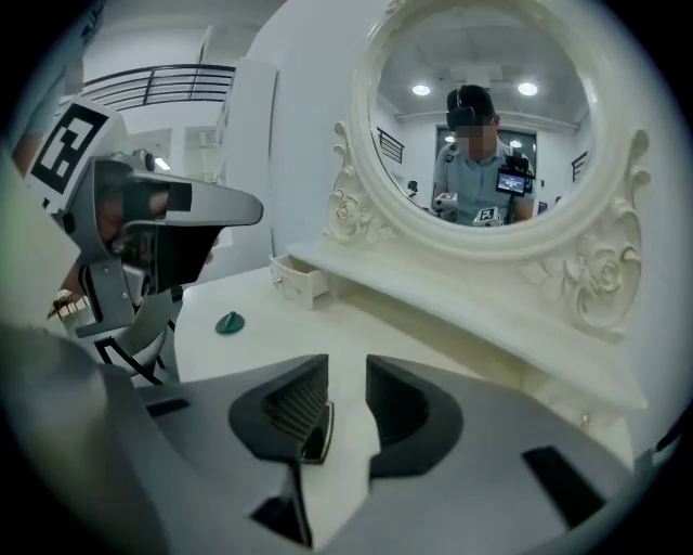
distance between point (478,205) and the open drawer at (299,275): 13 inches.
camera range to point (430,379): 3 inches.
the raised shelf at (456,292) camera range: 9 inches.
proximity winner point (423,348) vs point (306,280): Point (423,348).
